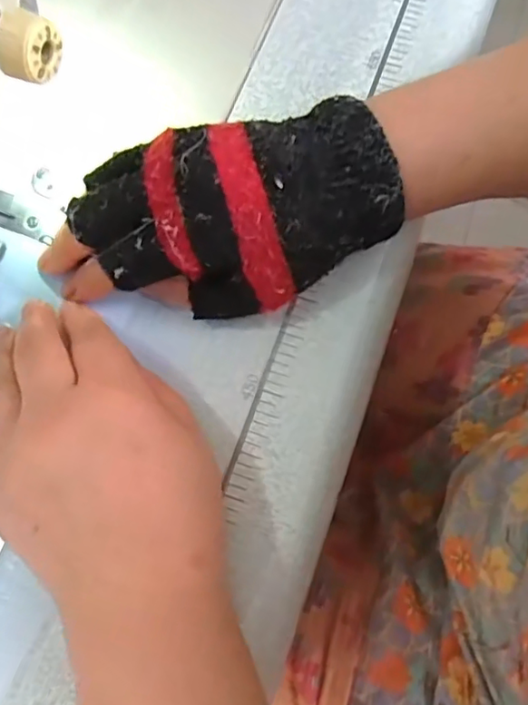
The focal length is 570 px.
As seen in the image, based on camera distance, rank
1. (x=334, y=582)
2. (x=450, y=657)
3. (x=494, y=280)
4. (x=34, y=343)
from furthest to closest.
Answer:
(x=494, y=280), (x=334, y=582), (x=450, y=657), (x=34, y=343)

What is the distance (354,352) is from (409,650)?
0.716ft

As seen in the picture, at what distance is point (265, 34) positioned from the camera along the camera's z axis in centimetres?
32.7

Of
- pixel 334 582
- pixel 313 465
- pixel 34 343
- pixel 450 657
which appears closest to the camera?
pixel 34 343

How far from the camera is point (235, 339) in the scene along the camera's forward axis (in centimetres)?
27.8

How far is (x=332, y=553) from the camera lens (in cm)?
42.7

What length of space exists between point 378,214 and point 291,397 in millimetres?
92

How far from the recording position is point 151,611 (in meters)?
0.19

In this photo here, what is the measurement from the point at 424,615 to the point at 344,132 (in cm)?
31.1

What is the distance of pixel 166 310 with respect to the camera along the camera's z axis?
0.922ft

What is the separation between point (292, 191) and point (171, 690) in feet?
0.61

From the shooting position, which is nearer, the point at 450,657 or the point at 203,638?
the point at 203,638

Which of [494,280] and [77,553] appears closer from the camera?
[77,553]

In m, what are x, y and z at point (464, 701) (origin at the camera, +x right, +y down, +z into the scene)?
(0.122, 0.212, 0.352)

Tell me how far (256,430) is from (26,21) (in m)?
0.18

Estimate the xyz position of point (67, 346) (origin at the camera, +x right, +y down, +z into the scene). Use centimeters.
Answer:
(-8.0, -0.3, 23.5)

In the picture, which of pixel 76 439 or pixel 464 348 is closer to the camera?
pixel 76 439

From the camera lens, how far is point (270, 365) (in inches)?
10.82

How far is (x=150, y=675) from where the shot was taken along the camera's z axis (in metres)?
0.19

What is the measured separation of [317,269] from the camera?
25.7cm

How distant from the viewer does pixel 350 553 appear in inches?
16.92

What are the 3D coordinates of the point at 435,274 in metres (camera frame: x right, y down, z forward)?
(0.135, -0.062, 0.448)

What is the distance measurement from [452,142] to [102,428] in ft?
0.65
